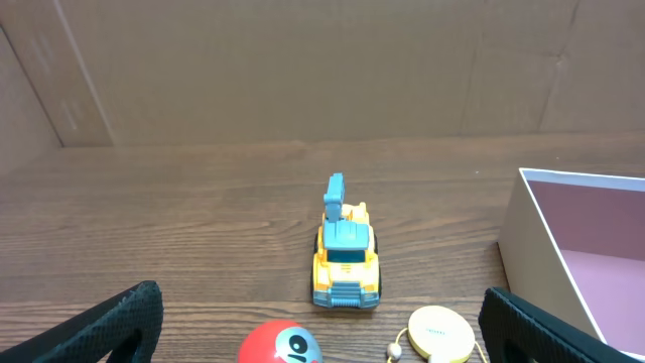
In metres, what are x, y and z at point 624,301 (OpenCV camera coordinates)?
(0.264, 0.105, 0.285)

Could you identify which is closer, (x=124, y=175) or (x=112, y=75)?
(x=124, y=175)

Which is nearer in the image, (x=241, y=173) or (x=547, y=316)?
(x=547, y=316)

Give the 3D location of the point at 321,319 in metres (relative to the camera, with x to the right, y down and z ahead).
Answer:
(-0.002, 0.119, 0.284)

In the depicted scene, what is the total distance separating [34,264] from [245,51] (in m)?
0.404

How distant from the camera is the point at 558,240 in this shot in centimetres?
33.7

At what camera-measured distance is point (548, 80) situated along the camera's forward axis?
0.556 metres

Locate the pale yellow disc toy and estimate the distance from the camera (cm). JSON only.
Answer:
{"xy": [434, 331], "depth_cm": 26.0}

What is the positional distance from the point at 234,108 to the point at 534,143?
0.536 meters

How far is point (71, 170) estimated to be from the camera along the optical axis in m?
0.547

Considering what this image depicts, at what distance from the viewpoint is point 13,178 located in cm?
52.9

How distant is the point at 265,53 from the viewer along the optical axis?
542 mm

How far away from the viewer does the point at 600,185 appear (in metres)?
0.297

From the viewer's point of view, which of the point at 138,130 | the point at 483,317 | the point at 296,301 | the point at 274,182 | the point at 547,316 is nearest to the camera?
the point at 547,316

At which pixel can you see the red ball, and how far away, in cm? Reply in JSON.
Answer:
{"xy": [282, 346], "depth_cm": 20.3}

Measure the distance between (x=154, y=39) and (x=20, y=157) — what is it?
31.6 cm

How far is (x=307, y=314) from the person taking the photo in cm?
29.0

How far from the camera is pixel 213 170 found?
0.529m

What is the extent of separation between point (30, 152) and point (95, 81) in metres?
0.177
